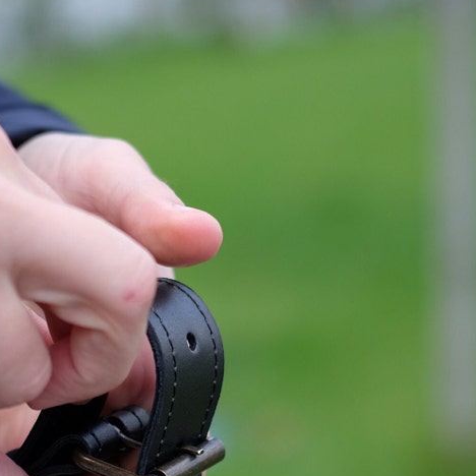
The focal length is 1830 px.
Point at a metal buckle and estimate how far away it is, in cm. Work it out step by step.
Position in the image: (161, 473)
Edge pixels: (77, 466), (224, 457)
Span in the image = √((224 − 77)² + (466 − 457)²) = 147 px
Physical span ≈ 4.1 cm
Distance from the camera = focal length × physical span ÷ span in the image = 1830 × 4.1 ÷ 147 = 51.0 cm
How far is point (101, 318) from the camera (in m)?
0.454
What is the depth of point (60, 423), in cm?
53.2
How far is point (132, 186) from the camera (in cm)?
55.3
